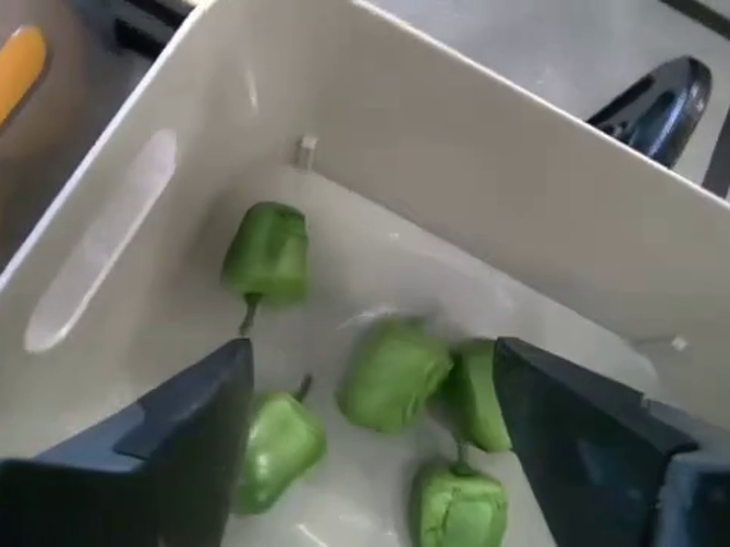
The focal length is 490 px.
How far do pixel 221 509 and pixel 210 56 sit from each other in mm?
93

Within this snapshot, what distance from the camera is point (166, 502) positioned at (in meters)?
0.060

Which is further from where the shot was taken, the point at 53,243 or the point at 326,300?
the point at 326,300

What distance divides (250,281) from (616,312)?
0.126 metres

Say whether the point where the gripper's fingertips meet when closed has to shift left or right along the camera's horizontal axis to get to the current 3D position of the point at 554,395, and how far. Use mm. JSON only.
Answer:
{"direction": "right", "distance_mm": 28}

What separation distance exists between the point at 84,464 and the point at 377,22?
0.341 ft

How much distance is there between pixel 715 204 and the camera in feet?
0.392

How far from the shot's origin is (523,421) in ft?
0.310

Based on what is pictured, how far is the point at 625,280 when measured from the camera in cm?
15.9

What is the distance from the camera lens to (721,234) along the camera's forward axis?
126 millimetres

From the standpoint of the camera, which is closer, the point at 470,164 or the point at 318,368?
the point at 470,164

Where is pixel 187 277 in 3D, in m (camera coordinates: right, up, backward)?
(-0.061, -0.001, -0.166)

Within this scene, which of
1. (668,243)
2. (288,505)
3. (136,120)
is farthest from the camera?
(288,505)

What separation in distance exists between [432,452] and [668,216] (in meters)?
0.103

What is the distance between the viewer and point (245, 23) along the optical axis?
0.352 feet

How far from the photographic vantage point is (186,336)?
0.538ft

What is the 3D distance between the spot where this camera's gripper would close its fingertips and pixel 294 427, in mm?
50

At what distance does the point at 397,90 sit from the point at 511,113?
0.030 meters

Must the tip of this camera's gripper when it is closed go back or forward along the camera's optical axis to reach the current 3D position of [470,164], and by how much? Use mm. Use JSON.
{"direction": "forward", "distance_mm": 34}

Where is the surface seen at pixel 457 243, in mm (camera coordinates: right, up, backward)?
(34, 11, -188)

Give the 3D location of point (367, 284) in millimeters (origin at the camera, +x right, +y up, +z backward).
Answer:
(0, -4, -181)

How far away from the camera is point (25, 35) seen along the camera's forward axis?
122mm

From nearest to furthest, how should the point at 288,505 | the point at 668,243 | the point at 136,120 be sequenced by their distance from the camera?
the point at 136,120 < the point at 668,243 < the point at 288,505

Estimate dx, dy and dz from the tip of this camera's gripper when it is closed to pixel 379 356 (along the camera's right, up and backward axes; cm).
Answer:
(0.1, -0.8, -5.0)

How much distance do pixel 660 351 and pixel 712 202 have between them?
0.083 meters

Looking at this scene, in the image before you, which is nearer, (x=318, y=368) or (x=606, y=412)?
(x=606, y=412)

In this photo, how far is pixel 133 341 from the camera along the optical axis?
0.156 m
